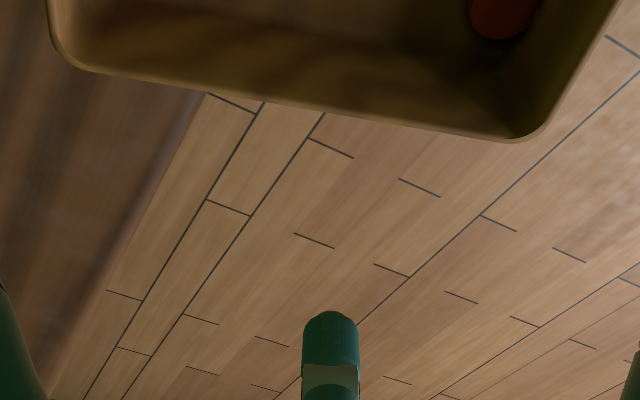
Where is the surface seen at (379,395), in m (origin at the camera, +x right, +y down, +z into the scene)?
(0.231, 0.757, 2.292)

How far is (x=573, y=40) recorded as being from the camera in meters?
0.25

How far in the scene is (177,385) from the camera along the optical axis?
2.27 meters

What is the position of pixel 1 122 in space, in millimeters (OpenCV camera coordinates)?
(-195, -48, 363)

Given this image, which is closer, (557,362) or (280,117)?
(280,117)

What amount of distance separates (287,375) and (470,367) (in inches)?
26.27

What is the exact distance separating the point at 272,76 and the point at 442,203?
1314mm

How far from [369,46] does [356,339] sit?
0.619ft

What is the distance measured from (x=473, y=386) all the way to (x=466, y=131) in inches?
84.58

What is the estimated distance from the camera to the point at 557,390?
7.332 ft

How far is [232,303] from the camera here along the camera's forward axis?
1.88 metres

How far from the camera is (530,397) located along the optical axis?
7.475 feet

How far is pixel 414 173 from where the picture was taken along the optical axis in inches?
57.71

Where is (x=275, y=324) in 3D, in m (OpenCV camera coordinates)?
(-0.147, 0.412, 1.956)

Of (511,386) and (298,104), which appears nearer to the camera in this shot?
(298,104)

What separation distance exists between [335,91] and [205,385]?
7.146ft

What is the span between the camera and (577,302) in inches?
72.22

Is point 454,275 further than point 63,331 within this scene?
Yes

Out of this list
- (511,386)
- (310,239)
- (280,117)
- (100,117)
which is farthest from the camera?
(511,386)

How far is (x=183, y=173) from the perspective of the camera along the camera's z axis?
1482 millimetres

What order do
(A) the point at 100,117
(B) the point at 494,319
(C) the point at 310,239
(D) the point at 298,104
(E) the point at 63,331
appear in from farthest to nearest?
(B) the point at 494,319, (C) the point at 310,239, (E) the point at 63,331, (A) the point at 100,117, (D) the point at 298,104

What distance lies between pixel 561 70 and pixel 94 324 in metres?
1.98

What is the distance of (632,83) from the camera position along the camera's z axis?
126.8cm
